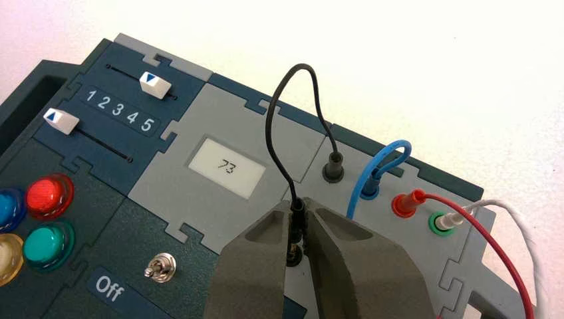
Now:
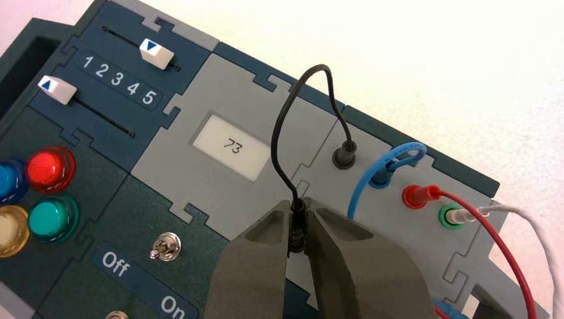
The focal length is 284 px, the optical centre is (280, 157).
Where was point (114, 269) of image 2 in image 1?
[108, 294]
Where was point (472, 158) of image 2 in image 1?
[460, 174]
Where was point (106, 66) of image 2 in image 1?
[107, 99]
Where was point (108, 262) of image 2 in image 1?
[101, 287]
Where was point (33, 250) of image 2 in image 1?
[25, 279]
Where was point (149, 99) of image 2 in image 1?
[147, 126]
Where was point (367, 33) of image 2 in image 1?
[351, 64]
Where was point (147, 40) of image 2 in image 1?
[146, 73]
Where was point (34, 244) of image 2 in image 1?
[27, 272]
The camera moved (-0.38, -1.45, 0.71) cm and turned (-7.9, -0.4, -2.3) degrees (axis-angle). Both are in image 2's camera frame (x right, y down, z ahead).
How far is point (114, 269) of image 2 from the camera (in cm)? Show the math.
Match in image 1: (108, 294)
Lens distortion: small
With the camera's turn undone = (108, 294) rotated by (7.9, 0.4, 2.3) degrees = (115, 242)
Parallax in y = 242 - 269 = -27 px
Pixels from centre = 242 - 157 = 85 px
Depth = (focal length * move down - pixels from centre * move ahead) / parallax = (284 * (-1.45) - 85 * 0.71) / (-27) = (-411.8 - 60.35) / (-27) = -472.15 / (-27) = 17.5 cm
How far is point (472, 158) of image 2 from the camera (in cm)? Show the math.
Match in image 1: (460, 174)
Lens distortion: small
With the camera's turn undone = (460, 174) rotated by (7.9, 0.4, 2.3) degrees = (463, 142)
Parallax in y = 142 - 158 = -16 px
Pixels from centre = 142 - 157 = -15 px
Depth = (focal length * move down - pixels from centre * move ahead) / parallax = (284 * (-1.45) - (-15) * 0.71) / (-16) = (-411.8 - (-10.65)) / (-16) = -401.15 / (-16) = 25.1 cm
